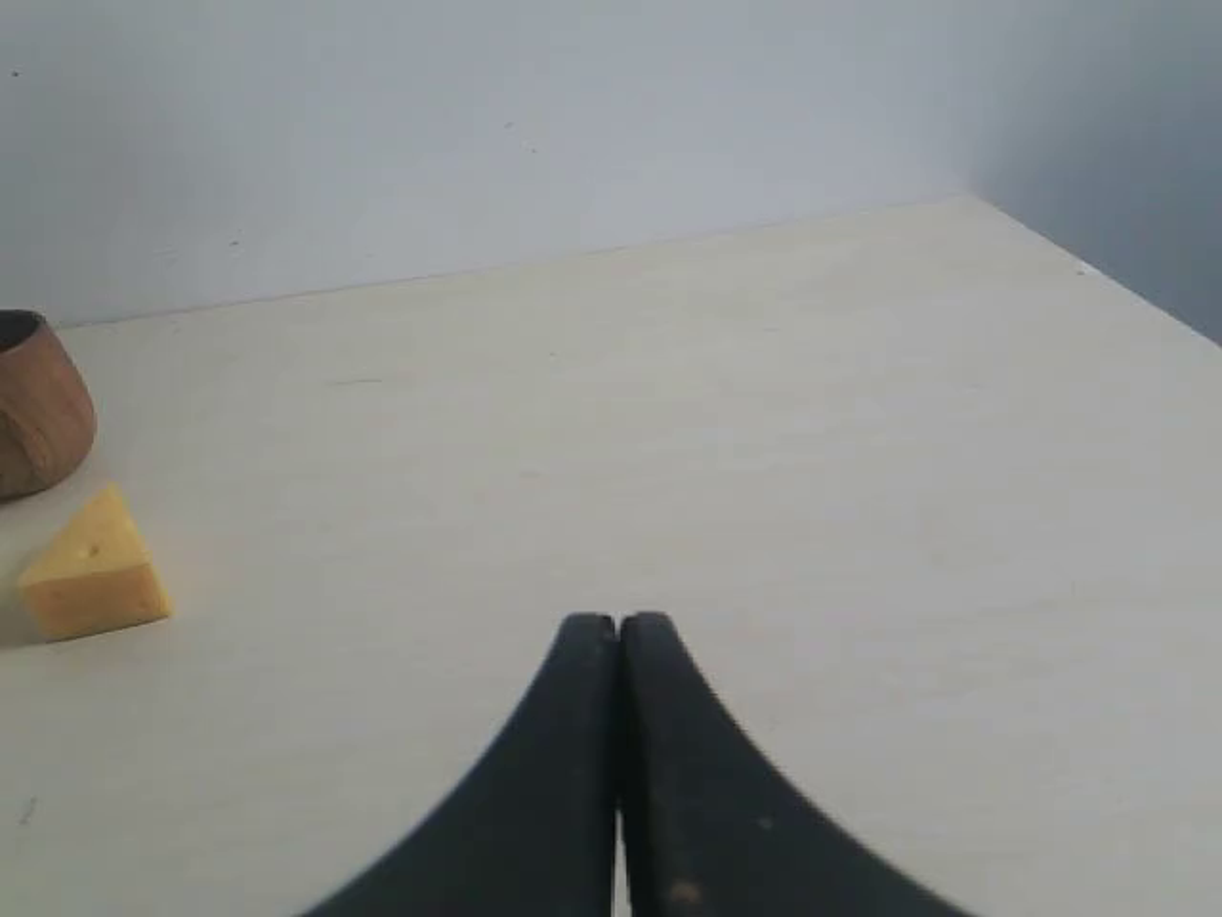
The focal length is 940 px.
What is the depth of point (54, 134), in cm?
58.7
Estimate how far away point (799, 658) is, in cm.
34.8
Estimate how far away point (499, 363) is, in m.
0.56
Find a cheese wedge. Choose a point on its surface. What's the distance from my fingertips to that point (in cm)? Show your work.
Where the fingertips would meet: pixel (620, 686), depth ≈ 12.0 cm
Cheese wedge: pixel (92, 566), depth ≈ 37.4 cm
Forward = object depth - fingertip depth = 37.4 - 12.0 = 25.4 cm
Right of the fingertips ≈ -20.5 cm
Down from the fingertips ≈ 2.3 cm
Distance = sqrt(forward^2 + right^2 + down^2) = sqrt(25.4^2 + (-20.5)^2 + 2.3^2) = 32.7 cm
